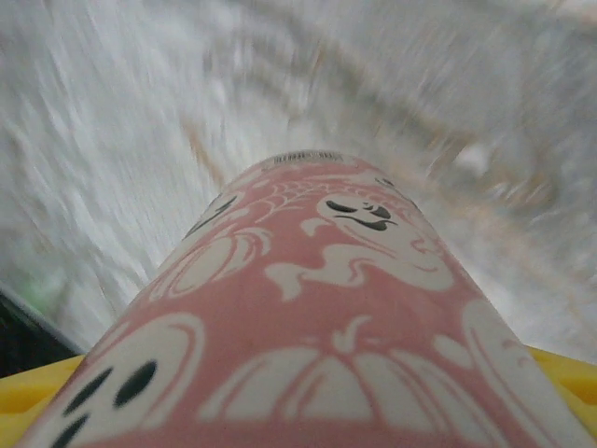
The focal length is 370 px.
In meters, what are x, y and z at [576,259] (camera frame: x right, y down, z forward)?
(0.179, 0.022, 0.233)

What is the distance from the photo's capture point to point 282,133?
0.28 metres

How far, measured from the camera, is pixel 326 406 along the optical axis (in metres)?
0.04

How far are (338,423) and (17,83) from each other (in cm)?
43.7

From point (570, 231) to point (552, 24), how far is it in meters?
0.14

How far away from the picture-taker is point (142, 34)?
31.4 centimetres

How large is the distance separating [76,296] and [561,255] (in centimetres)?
38.0

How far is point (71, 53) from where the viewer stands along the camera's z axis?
33.1cm

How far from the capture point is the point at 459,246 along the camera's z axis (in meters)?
0.25

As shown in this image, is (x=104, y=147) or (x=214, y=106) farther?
(x=104, y=147)

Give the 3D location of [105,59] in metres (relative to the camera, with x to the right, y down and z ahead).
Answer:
(-0.173, -0.148, 0.322)

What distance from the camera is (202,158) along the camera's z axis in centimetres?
29.6

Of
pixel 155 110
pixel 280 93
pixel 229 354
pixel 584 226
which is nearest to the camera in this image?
pixel 229 354

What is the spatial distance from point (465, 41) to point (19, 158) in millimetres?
397

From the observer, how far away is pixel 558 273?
23.5 centimetres

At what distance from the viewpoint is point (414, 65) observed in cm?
26.1

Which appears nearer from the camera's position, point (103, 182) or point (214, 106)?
point (214, 106)

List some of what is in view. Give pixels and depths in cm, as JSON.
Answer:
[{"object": "mug", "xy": [326, 309], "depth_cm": 5.6}]
